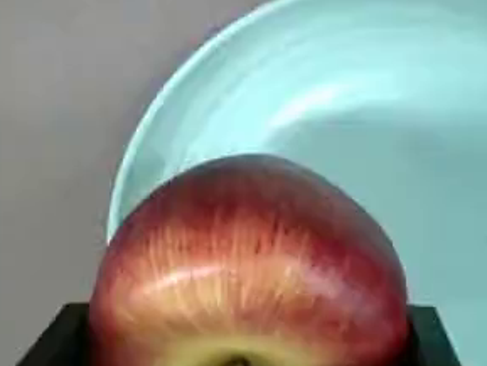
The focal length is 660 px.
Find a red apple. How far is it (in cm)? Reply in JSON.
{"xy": [248, 319], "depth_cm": 12.1}
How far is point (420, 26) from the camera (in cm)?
21.5
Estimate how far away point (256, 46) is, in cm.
21.9
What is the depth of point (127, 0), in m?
0.24
